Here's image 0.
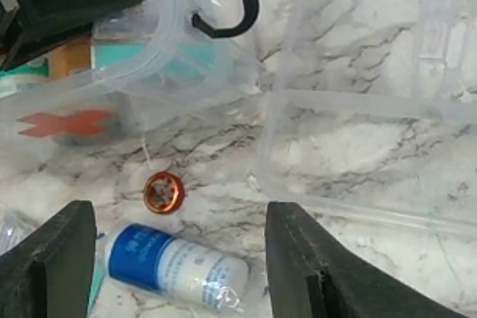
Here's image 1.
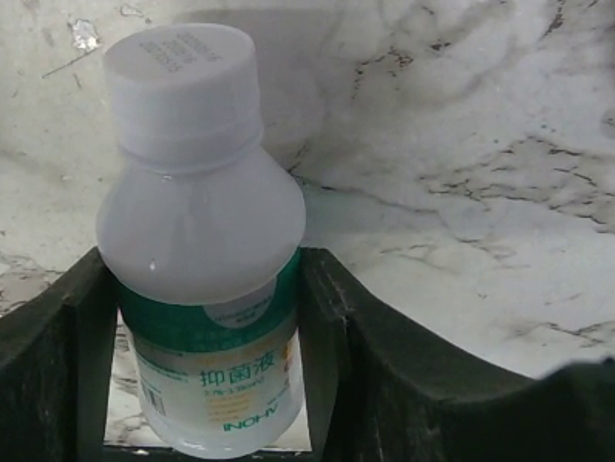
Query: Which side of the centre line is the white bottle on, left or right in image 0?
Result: left
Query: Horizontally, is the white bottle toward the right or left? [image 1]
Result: left
